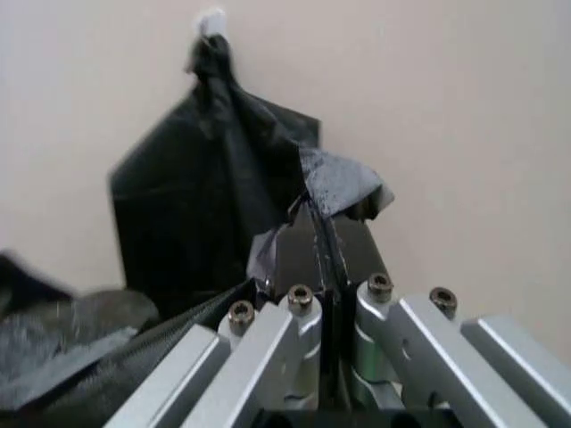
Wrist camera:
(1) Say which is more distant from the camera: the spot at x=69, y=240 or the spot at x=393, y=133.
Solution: The spot at x=69, y=240.
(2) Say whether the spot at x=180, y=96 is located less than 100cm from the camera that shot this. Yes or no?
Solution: Yes.
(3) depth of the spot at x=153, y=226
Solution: 39.6cm.
